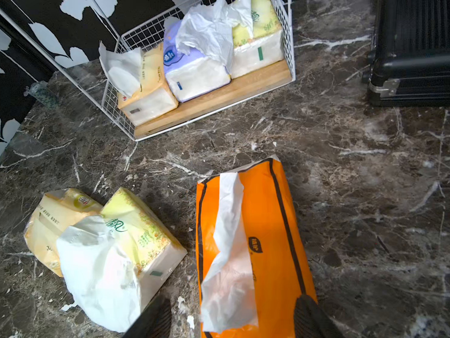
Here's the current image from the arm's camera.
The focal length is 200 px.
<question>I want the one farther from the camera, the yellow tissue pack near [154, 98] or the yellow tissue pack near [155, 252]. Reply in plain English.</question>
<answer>The yellow tissue pack near [154, 98], it's more distant.</answer>
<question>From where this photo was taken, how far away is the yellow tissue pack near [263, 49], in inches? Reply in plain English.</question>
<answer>Its depth is about 12.6 inches.</answer>
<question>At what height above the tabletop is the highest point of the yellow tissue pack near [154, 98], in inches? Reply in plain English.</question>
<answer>Its top is 2.8 inches up.</answer>
